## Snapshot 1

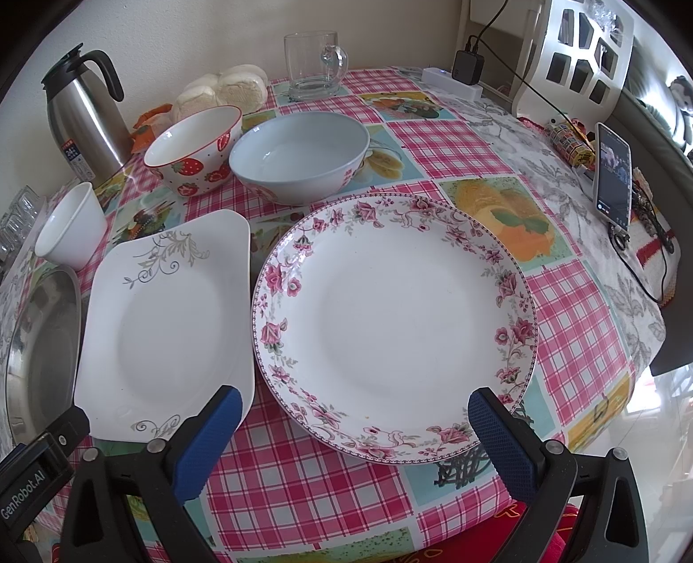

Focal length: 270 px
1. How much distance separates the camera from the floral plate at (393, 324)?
17.6 cm
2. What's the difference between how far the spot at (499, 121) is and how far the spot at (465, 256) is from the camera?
15.6 cm
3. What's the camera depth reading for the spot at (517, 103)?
35.4 cm
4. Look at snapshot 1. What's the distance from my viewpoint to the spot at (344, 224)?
20.1 cm
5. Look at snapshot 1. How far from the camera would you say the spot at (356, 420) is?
13.9 cm
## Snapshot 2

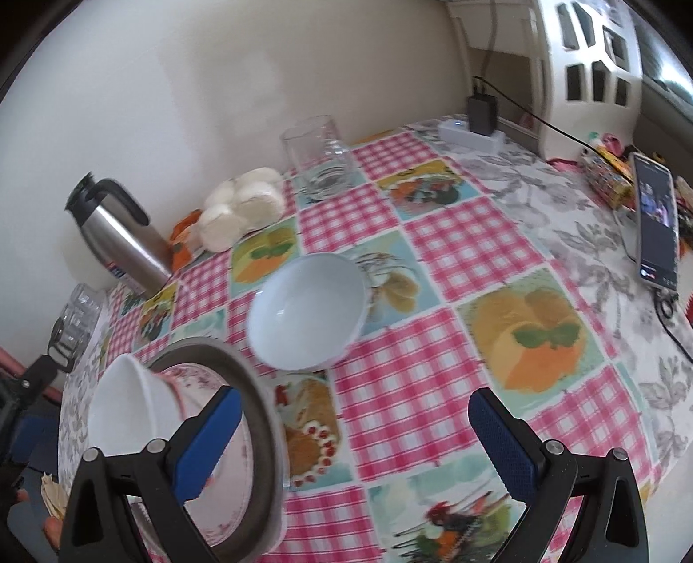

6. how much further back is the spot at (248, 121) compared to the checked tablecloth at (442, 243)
18.1 cm
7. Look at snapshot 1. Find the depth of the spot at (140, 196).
26.8 cm
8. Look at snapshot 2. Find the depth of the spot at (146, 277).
42.2 cm
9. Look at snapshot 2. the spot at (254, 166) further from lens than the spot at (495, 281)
yes
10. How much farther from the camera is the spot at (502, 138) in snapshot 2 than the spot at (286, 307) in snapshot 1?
18.7 cm
